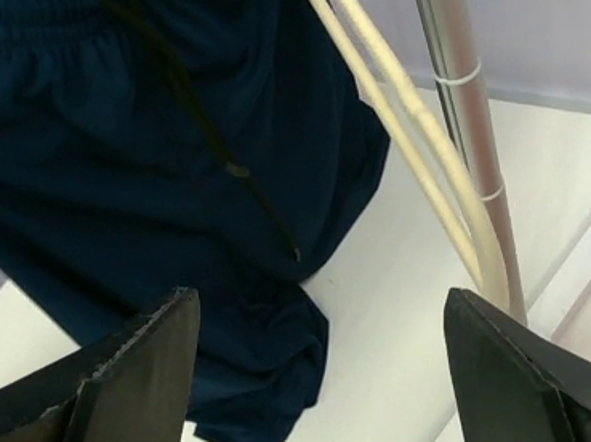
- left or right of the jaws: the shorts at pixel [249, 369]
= left
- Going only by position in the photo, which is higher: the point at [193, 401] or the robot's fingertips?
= The robot's fingertips.
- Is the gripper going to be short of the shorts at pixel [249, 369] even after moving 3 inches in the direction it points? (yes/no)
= Yes.
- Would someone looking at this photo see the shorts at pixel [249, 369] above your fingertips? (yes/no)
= No.
